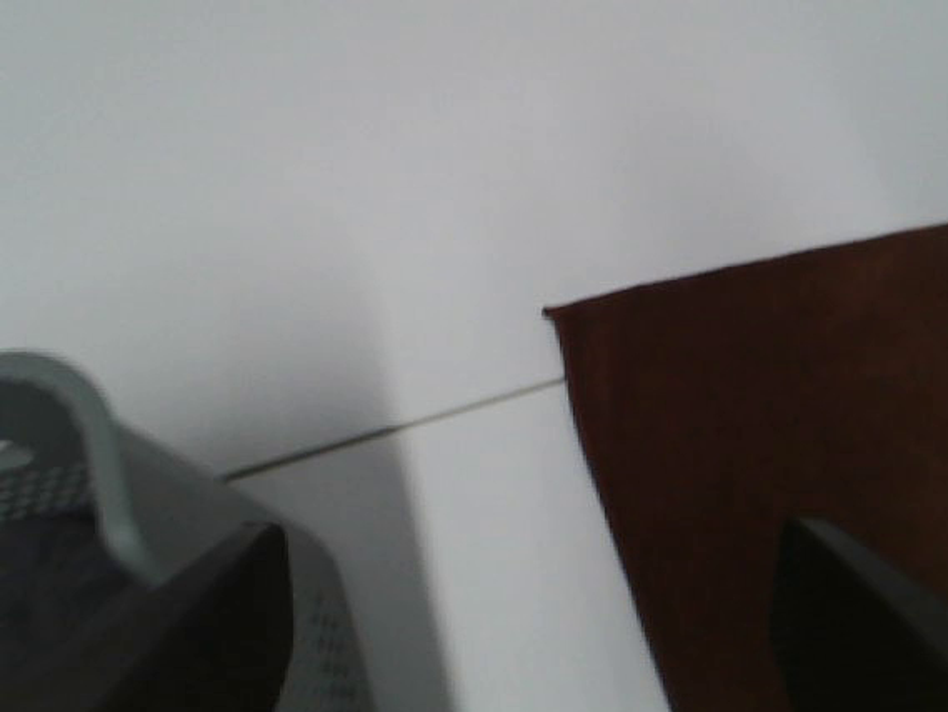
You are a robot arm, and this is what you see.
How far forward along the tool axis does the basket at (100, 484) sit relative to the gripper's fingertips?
10.1 centimeters
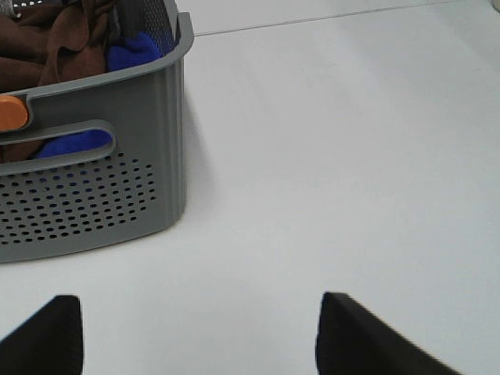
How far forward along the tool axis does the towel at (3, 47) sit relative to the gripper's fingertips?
37.2 centimeters
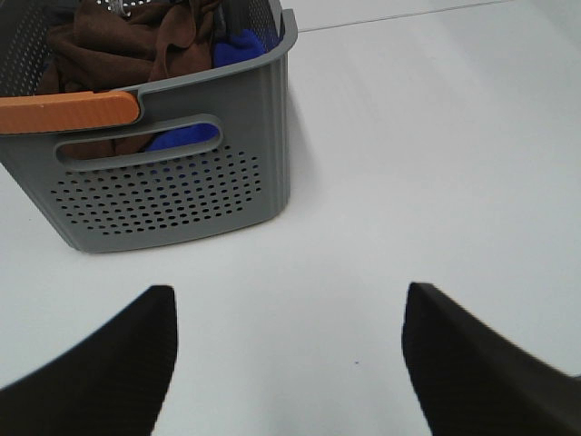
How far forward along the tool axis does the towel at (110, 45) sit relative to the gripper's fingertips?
37.5 centimeters
